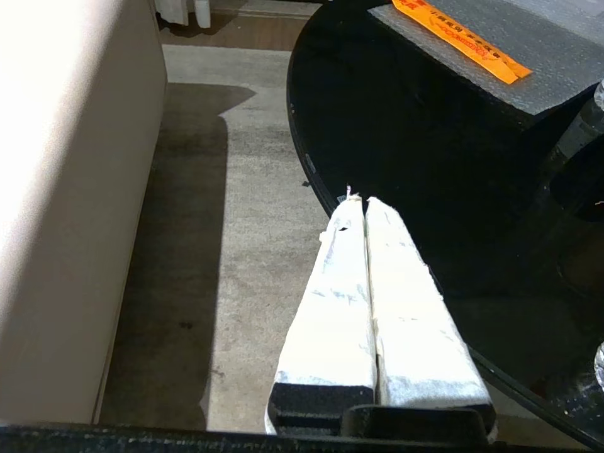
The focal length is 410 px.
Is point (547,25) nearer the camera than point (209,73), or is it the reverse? point (547,25)
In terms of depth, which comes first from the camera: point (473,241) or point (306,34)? point (473,241)
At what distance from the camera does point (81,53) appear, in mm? 497 mm
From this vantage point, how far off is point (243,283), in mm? 804 mm
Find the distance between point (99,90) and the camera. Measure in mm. 509 mm
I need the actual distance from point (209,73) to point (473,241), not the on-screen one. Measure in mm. 1056 mm
